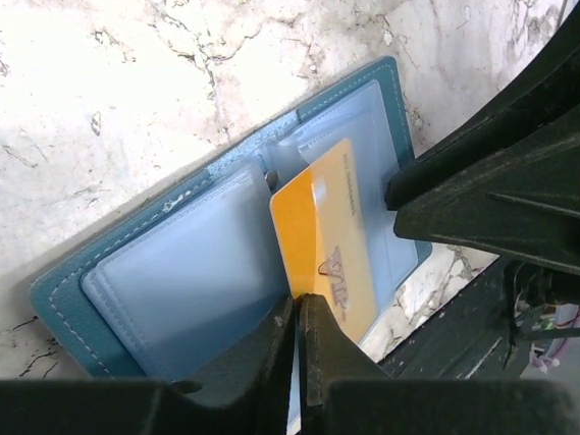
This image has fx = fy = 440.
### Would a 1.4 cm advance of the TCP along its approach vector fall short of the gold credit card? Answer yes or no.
Yes.

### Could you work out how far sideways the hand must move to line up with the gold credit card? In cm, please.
Right by 0.7 cm.

